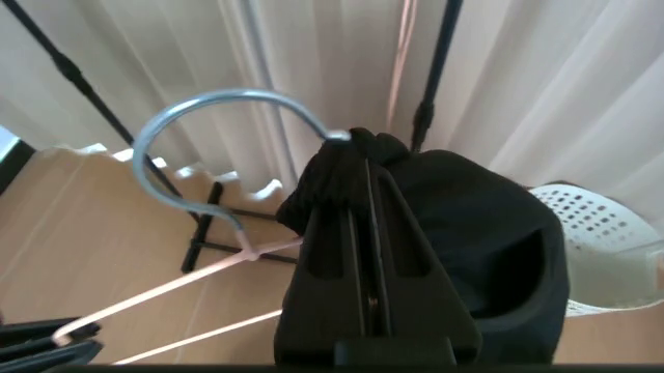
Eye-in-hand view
Prompt: Is the surface at (105, 156) nearer to the camera than the surface at (151, 270), or the other way round?
Response: The surface at (151, 270)

Prompt: The surface at (105, 156) is how far from the surface at (403, 45) in centimetres?
Response: 152 cm

Prompt: How much distance separates the camera from the surface at (238, 150) in centimetres?
Response: 124 cm

Prompt: Say whether the surface at (59, 35) is located less than 40 cm from the camera that shot this.
Response: No

Prompt: What's the z-distance of the surface at (403, 45) from the camera in centimetres?
Response: 76 cm

Prompt: camera-to-surface at (61, 197) minus camera-to-surface at (363, 68) in centimetres?
Response: 70 cm

Prompt: Say how far the surface at (59, 35) is from the surface at (151, 270). Use centimetres.
Response: 85 cm

